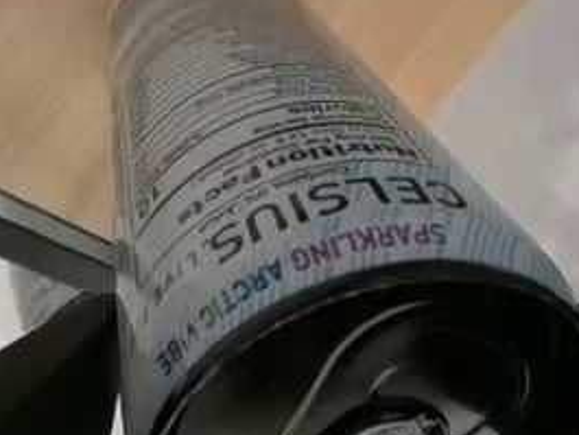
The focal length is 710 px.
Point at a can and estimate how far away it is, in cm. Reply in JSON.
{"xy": [359, 357], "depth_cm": 7.8}
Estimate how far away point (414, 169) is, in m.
0.09
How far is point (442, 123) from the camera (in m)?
0.50
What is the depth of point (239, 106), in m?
0.10
